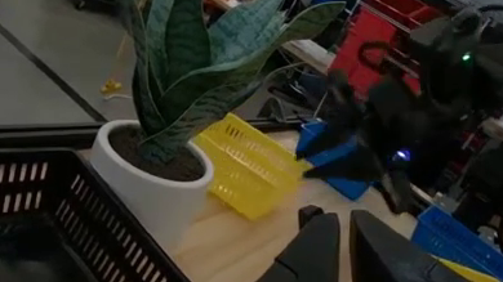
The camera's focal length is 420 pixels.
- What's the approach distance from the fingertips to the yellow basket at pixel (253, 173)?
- 0.314m.
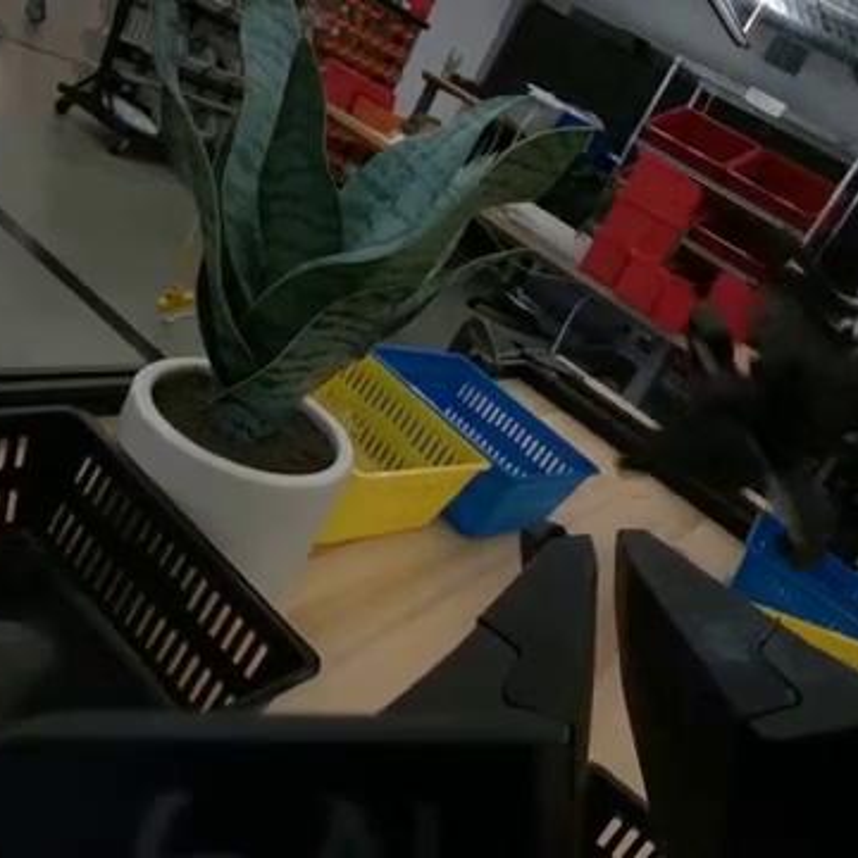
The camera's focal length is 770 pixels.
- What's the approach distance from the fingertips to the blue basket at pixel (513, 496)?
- 0.340m.
